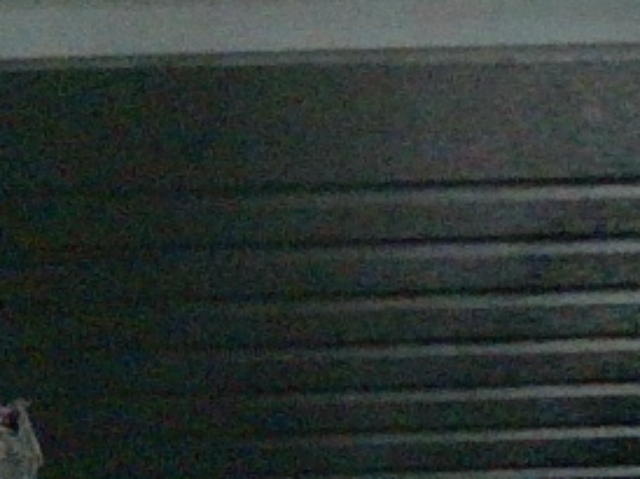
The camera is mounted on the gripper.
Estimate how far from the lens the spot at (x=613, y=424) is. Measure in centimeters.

37.0 cm

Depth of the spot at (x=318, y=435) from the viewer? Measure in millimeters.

372 mm

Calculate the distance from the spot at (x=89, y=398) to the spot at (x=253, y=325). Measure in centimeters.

7.2 cm

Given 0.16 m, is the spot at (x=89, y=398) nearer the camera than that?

no

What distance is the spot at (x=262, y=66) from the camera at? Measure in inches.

11.9 in

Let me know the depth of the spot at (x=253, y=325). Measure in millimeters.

347 mm

